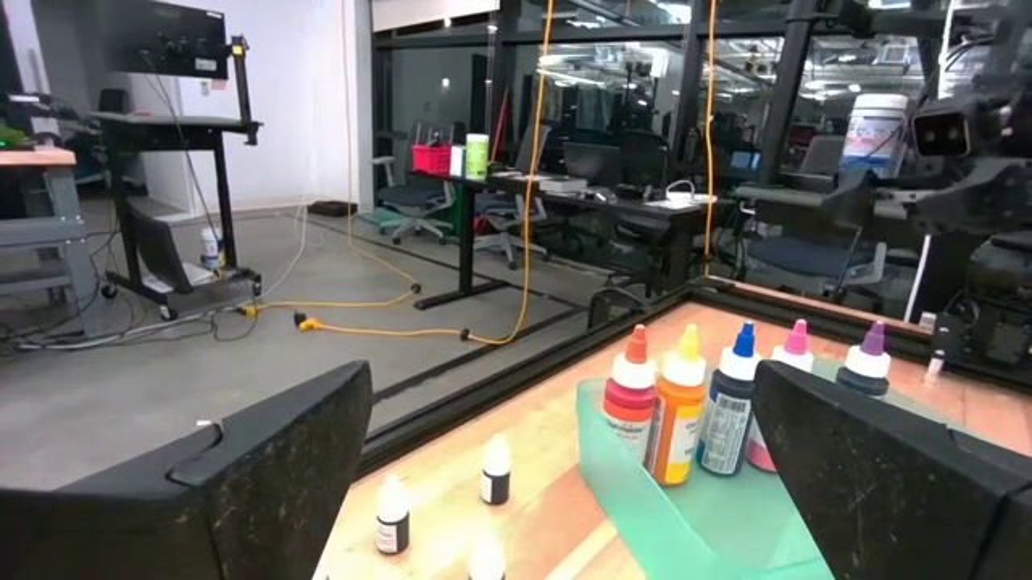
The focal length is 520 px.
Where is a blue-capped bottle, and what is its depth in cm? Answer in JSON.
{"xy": [729, 408], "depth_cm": 37.3}
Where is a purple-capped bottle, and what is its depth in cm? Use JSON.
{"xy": [861, 376], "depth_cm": 38.9}
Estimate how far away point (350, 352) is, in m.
2.265
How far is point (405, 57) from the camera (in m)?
4.063
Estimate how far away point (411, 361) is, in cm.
222.4
